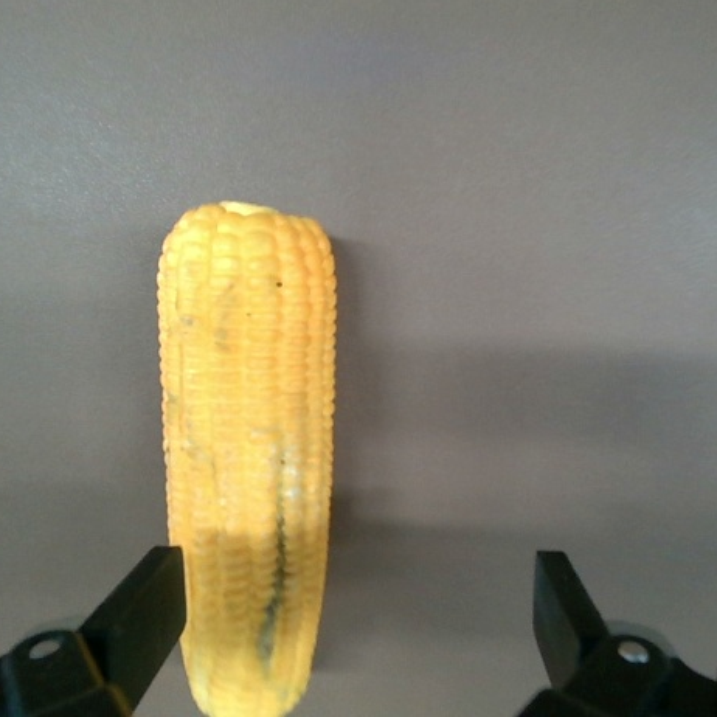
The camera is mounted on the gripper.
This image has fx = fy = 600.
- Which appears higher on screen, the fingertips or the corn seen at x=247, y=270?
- The corn seen at x=247, y=270
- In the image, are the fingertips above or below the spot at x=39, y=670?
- Above
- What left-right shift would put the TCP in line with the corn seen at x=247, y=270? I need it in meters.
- Left: 0.028 m
